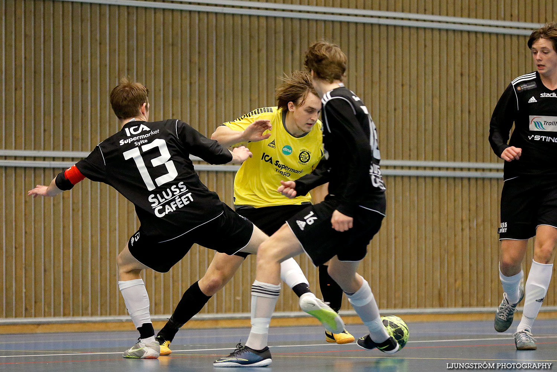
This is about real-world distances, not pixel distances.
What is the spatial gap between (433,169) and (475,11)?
7.79 feet

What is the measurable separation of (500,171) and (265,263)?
12.7m

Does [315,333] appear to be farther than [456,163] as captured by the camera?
No

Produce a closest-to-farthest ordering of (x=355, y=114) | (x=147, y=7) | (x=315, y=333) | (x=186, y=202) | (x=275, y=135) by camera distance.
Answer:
(x=355, y=114), (x=186, y=202), (x=275, y=135), (x=315, y=333), (x=147, y=7)

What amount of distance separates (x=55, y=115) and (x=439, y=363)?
31.0 feet

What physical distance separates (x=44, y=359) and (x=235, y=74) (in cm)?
893

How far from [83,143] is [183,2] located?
225cm

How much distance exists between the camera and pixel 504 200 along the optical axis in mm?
9695

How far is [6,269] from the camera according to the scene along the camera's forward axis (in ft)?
51.8

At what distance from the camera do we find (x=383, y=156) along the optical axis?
1867cm

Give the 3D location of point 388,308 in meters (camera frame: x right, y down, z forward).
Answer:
(1.48, 1.64, 18.33)

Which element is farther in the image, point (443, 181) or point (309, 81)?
point (443, 181)

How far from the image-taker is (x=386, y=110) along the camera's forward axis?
18.7 metres

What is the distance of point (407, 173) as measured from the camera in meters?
18.7

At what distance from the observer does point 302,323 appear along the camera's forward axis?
681 inches

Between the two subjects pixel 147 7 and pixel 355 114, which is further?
pixel 147 7

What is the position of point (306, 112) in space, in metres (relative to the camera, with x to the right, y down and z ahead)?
(0.19, -0.52, 9.61)

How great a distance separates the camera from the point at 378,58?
61.3 ft

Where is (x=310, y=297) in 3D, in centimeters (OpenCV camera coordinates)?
(17, 60, 737)

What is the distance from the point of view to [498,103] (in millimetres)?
10031

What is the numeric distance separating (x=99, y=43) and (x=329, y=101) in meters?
9.84

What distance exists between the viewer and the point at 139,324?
8.70 meters

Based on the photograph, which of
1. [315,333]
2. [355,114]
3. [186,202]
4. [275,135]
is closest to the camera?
[355,114]
